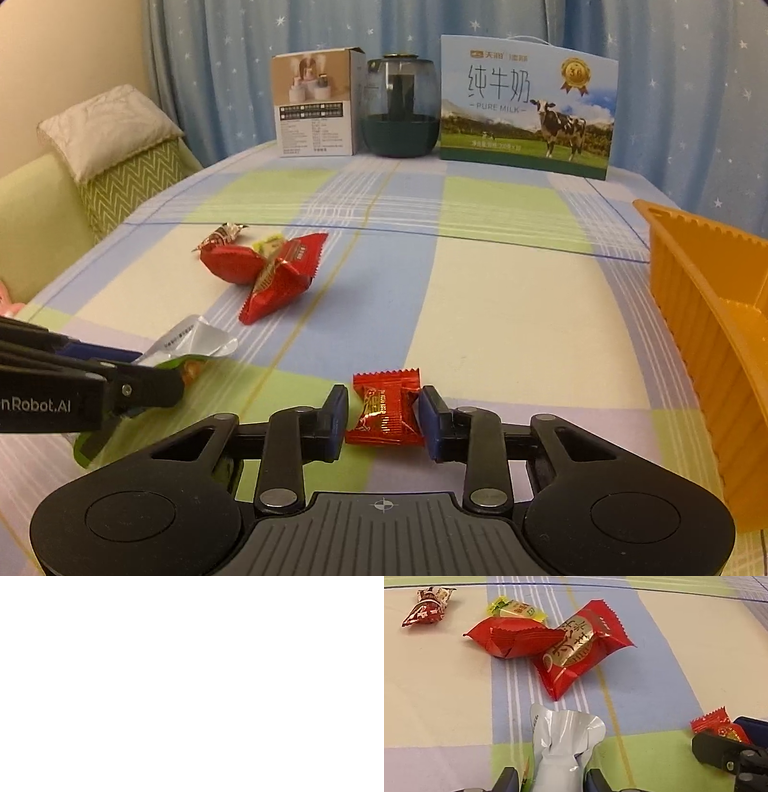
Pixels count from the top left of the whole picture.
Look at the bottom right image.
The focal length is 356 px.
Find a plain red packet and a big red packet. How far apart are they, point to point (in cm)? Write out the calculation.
Plain red packet: pixel (511, 639), depth ~ 21.7 cm
Big red packet: pixel (582, 648), depth ~ 22.3 cm
Difference across the image ~ 4.5 cm
Depth difference = 22.3 - 21.7 = 0.6 cm
Total distance = sqrt(difference across the image**2 + depth difference**2) = sqrt(4.5**2 + 0.6**2) = 4.5 cm
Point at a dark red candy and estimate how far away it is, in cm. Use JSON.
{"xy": [429, 607], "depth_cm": 25.8}
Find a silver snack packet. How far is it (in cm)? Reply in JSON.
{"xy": [563, 770], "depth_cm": 14.7}
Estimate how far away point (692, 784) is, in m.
0.199
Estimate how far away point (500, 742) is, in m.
0.202
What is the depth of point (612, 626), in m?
0.230
